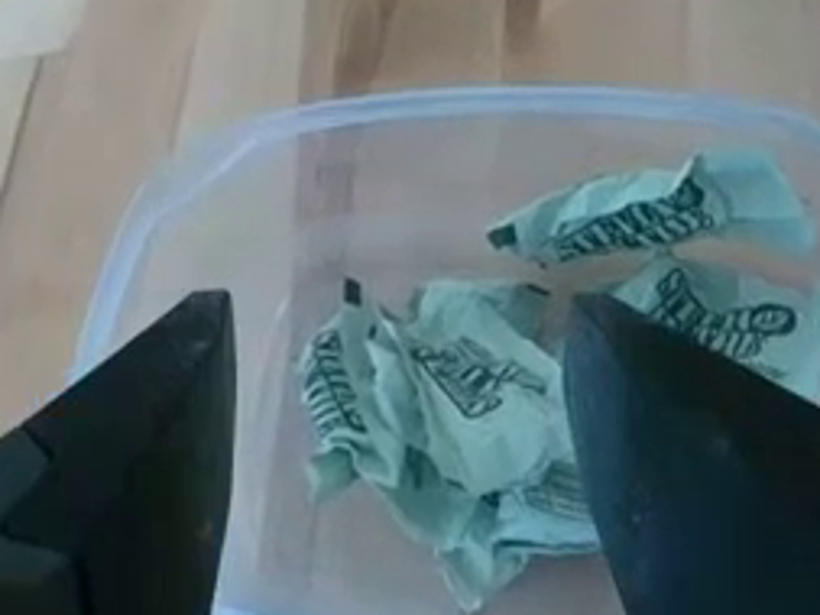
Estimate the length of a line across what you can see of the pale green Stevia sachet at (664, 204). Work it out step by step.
Actual size ≈ 5.0 cm
Edges: (512, 213), (797, 198)
Size in the image = √((797 - 512)² + (213 - 198)²) = 285 px
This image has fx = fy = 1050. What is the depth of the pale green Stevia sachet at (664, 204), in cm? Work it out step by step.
Distance from the camera = focal length · actual size / size in the image = 1050 · 5.0 / 285 = 18.4 cm
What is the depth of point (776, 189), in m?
0.177
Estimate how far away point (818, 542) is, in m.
0.062
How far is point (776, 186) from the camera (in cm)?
17.7
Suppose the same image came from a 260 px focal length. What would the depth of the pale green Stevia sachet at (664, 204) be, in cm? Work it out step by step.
Distance from the camera = focal length · actual size / size in the image = 260 · 5.0 / 285 = 4.6 cm
